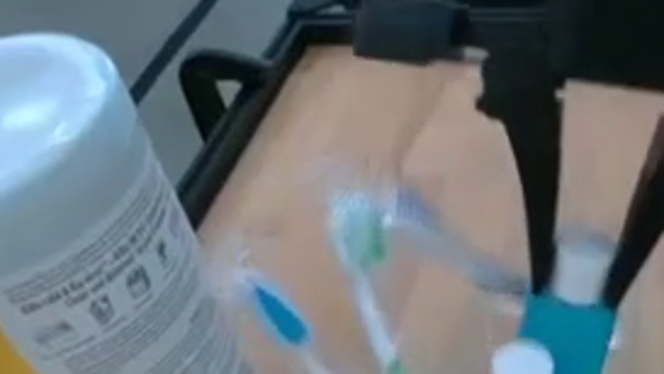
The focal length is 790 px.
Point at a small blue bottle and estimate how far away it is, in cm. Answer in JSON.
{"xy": [565, 321], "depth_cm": 29.4}
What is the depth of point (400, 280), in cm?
46.5
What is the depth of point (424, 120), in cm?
56.2
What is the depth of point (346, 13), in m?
0.65
